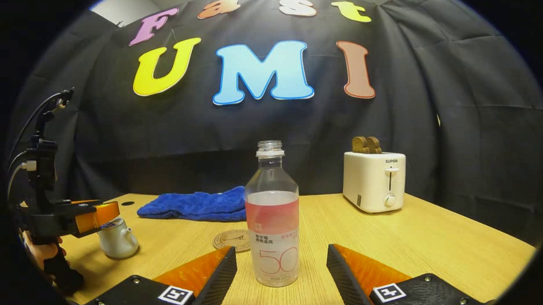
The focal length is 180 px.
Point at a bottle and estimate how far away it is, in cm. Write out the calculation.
Pixel: (272, 220)
Opposite edges: (246, 214), (299, 213)
Span in the image = √((299 − 246)² + (214 − 213)²) = 53 px
Real span ≈ 5.0 cm
Distance = focal length × real span / span in the image = 180 × 5.0 / 53 = 17.0 cm
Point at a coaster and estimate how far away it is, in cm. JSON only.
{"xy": [234, 240], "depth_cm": 30.4}
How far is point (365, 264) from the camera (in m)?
0.099
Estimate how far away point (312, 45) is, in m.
0.534
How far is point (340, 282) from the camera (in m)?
0.100
